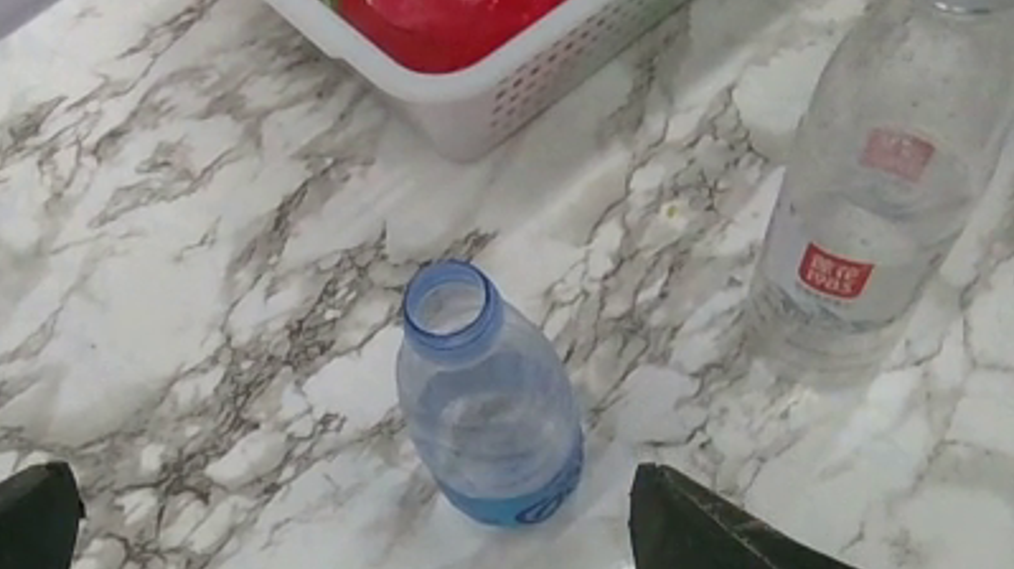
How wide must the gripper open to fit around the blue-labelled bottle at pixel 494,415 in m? around 0.059m
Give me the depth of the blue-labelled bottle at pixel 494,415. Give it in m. around 0.334m
